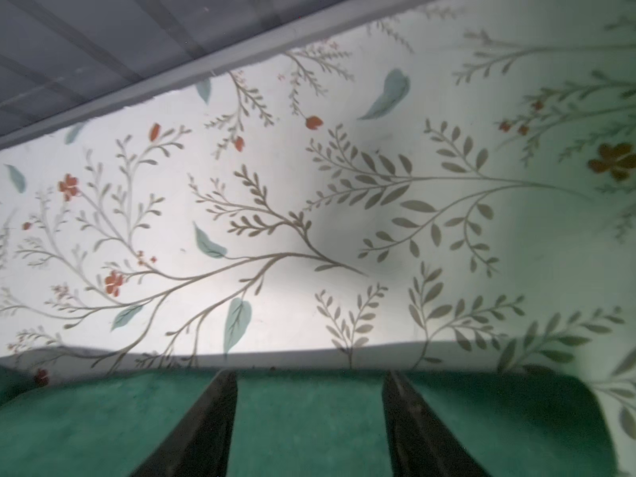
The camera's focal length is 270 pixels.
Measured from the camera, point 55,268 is 18.4 cm away.
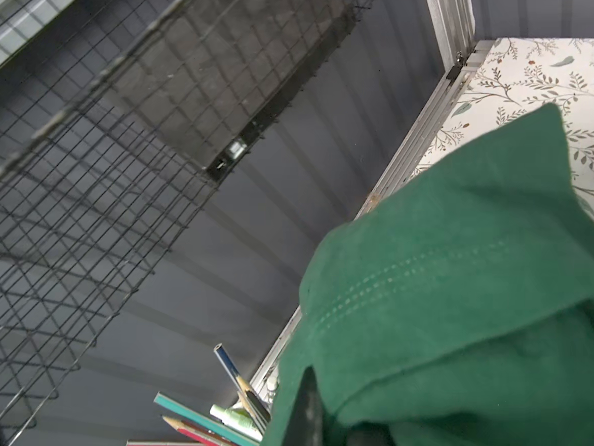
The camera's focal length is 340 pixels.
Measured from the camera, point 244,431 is 29.4 cm away.
